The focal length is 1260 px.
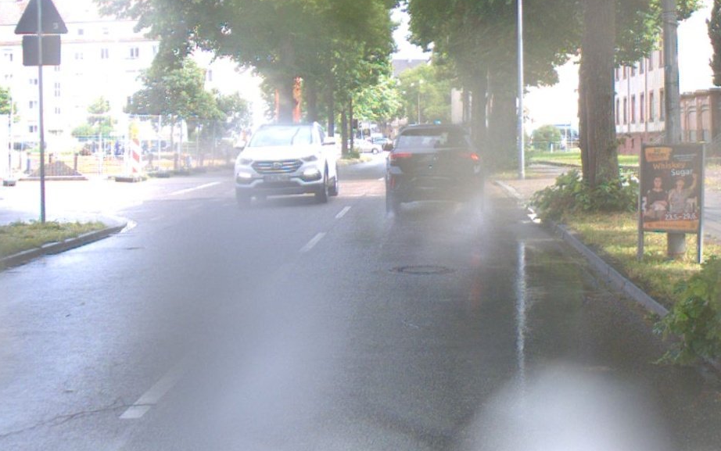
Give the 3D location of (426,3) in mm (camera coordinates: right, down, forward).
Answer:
(3099, -10013, 59208)

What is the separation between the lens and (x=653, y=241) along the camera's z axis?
14.8 metres

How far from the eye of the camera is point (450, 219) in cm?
2161

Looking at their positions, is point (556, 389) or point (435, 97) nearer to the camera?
point (556, 389)

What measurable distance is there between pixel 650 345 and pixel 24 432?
423cm

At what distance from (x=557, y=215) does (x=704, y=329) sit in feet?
37.7

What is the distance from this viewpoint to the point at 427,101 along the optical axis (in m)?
21.3

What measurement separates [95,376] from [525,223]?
11906 millimetres

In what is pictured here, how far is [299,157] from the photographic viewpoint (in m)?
26.6

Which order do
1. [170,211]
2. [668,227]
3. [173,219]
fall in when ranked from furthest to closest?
[170,211], [173,219], [668,227]

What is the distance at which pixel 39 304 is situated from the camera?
38.9 ft

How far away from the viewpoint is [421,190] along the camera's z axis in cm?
2153

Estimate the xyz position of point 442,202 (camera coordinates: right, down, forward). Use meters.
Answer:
(1.40, -0.39, 21.55)

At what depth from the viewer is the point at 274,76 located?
47.9 m

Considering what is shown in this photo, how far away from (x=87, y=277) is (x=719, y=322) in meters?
7.74

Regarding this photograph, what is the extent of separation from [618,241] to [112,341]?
7.35 meters

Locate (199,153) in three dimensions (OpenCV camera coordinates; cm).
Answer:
(-625, -270, 5003)

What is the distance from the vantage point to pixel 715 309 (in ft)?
26.0

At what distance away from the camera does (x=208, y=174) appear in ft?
151

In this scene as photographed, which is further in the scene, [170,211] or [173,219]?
[170,211]

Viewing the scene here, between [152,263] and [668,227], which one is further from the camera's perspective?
[152,263]

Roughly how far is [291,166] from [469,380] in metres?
19.1

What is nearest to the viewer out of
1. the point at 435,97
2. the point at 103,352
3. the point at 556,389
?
the point at 556,389
